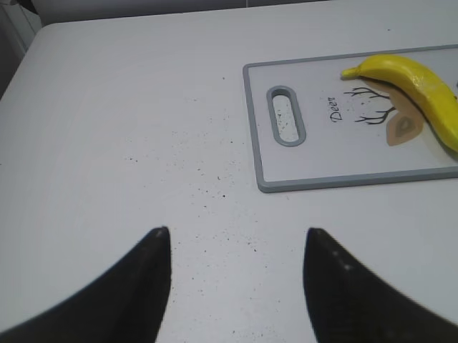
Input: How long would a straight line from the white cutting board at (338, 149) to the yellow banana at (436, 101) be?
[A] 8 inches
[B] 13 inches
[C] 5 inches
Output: [C]
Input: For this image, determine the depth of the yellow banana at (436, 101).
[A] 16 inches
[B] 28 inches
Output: [A]
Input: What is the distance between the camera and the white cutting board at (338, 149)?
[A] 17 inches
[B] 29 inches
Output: [A]
